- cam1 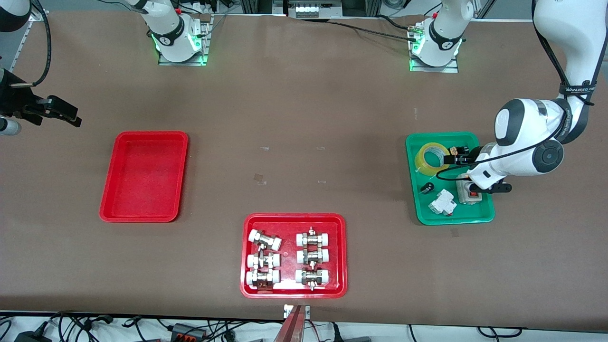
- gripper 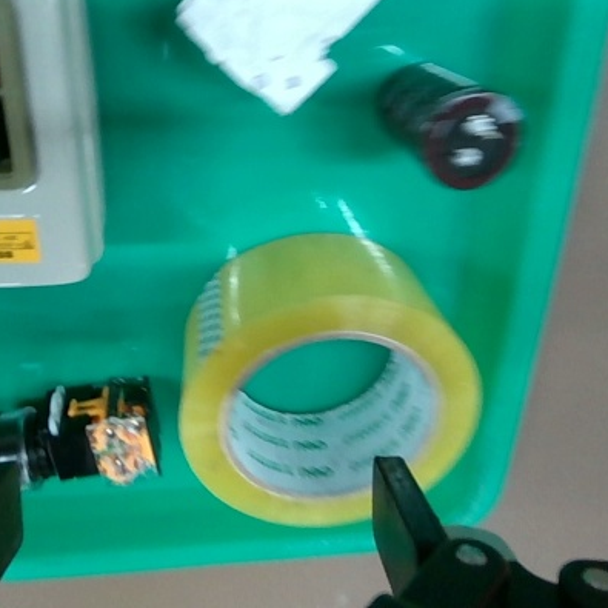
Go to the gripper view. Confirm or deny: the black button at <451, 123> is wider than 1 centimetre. yes
